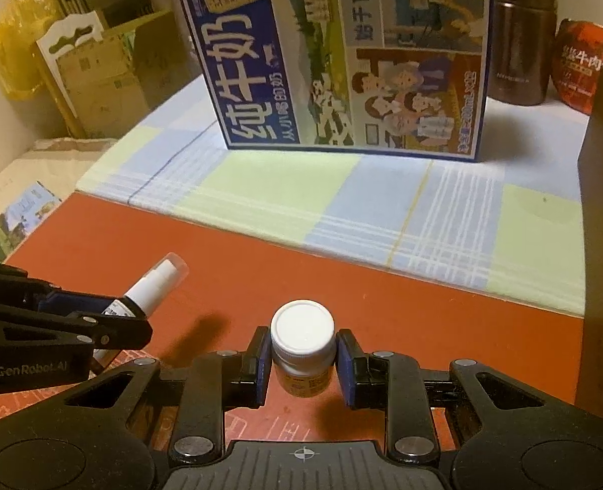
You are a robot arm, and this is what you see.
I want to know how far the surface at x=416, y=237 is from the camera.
29.2 centimetres.
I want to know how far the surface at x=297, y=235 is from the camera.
31.3 centimetres.
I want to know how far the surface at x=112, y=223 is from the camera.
37.2 centimetres.
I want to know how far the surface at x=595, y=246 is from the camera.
22.5 centimetres.
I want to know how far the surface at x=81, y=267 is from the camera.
33.3 centimetres.
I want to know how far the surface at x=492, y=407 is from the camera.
6.5 centimetres.
